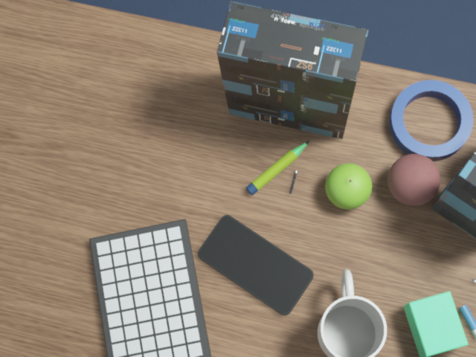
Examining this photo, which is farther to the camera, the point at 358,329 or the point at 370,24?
the point at 370,24

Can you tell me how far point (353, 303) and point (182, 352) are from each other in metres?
0.223

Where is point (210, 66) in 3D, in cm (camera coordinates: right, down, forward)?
(-3.9, -15.7, 112.3)

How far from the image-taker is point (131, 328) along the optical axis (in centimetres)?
102.4

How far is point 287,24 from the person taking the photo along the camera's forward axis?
0.896 meters

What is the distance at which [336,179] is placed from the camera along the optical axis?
3.350 feet

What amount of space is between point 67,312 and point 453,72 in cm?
113.9

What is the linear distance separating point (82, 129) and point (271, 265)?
32.2cm

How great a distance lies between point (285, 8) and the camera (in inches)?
74.63

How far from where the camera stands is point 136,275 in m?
1.040

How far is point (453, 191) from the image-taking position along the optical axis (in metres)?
0.942

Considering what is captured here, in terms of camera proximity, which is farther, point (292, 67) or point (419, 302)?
point (419, 302)

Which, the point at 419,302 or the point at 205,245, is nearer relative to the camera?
the point at 419,302

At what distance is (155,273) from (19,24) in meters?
0.418

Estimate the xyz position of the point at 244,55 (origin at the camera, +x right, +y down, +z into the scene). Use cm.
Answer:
(0.7, -13.6, 89.0)

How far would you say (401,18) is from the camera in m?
1.873

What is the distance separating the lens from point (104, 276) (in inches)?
41.02
